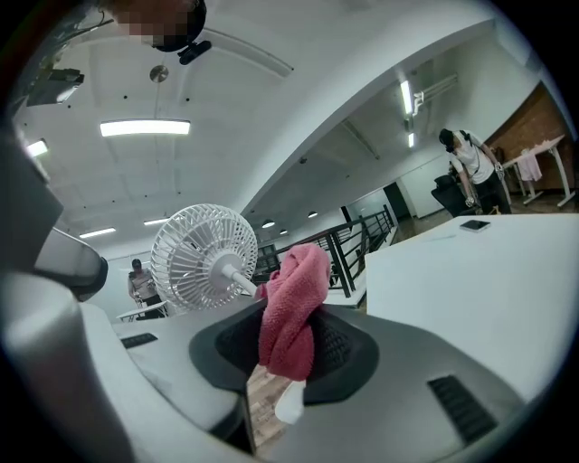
closer to viewer the spot at (336, 257) vs the spot at (351, 184) = spot at (336, 257)
the spot at (288, 145) depth estimate (m) = 1.74
nearest pick (the spot at (402, 138), the spot at (204, 128)) = spot at (204, 128)
